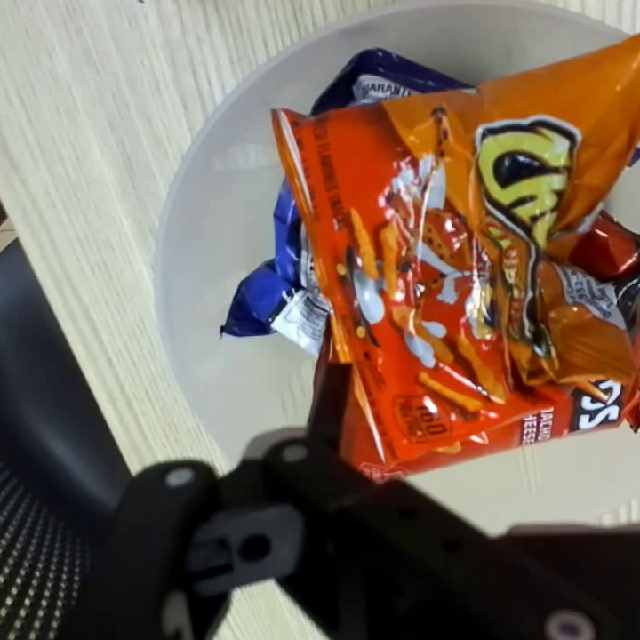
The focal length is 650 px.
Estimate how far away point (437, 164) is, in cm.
17.8
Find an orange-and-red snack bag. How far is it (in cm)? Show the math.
Position in the image: (491, 285)
Edges: (486, 83), (556, 410)
Span in the image = √((556 − 486)² + (410 − 83)²) = 334 px
Actual span ≈ 10.3 cm
Distance = focal length × actual span / span in the image = 650 × 10.3 / 334 = 20.0 cm
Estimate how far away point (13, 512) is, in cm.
62.8
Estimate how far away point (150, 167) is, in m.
0.282
